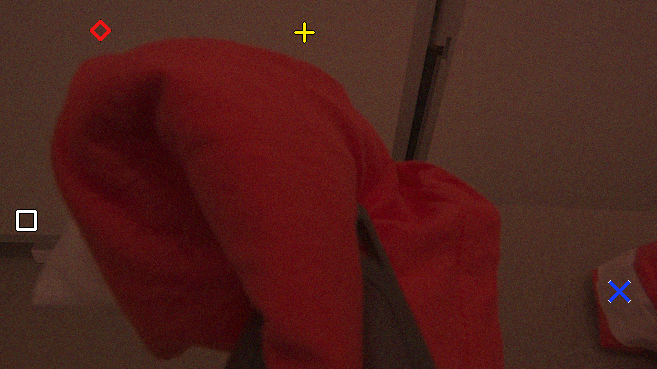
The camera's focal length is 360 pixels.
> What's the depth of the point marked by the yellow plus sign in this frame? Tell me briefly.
About 568 mm.
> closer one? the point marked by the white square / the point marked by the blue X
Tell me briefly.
Closer: the point marked by the blue X
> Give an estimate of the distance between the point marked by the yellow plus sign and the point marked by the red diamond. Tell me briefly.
I get 315 mm.
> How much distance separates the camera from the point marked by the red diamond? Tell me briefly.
545 mm or so.
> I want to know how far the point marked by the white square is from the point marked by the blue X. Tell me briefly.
It's about 951 mm.
